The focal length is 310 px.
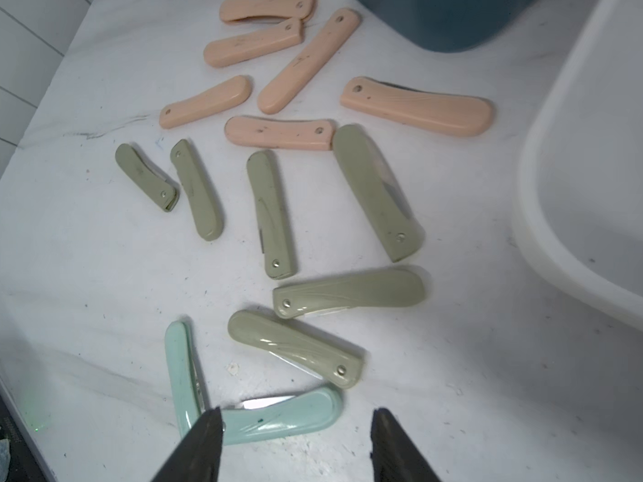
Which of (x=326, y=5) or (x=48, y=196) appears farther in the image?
(x=48, y=196)

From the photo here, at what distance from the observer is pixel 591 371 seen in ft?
0.53

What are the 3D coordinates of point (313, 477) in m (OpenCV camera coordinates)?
(-0.005, 0.138, 0.187)

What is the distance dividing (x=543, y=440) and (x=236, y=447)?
181mm

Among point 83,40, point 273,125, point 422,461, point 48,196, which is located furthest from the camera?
point 83,40

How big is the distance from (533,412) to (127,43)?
19.17 inches

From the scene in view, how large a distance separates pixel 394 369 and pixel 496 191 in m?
0.12

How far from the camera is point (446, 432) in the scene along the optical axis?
17.2cm

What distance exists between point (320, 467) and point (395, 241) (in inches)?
5.48

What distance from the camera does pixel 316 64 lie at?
24.7cm

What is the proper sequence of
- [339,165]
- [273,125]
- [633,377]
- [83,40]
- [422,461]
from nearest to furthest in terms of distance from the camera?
[422,461] < [633,377] < [339,165] < [273,125] < [83,40]

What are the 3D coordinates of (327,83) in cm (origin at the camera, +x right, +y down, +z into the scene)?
(0.4, -11.6, 24.7)

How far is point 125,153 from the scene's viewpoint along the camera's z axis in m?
0.29

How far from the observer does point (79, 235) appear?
0.993ft

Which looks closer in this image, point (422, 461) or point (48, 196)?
point (422, 461)

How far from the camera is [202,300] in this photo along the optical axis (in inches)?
9.41

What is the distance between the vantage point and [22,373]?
284mm

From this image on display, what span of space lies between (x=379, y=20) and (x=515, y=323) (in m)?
0.22

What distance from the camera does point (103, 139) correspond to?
0.32m

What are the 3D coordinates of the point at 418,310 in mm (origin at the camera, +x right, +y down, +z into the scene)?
(58, 39, 191)

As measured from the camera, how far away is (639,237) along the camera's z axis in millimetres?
168

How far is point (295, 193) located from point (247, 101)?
0.329 ft

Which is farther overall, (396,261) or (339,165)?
(339,165)
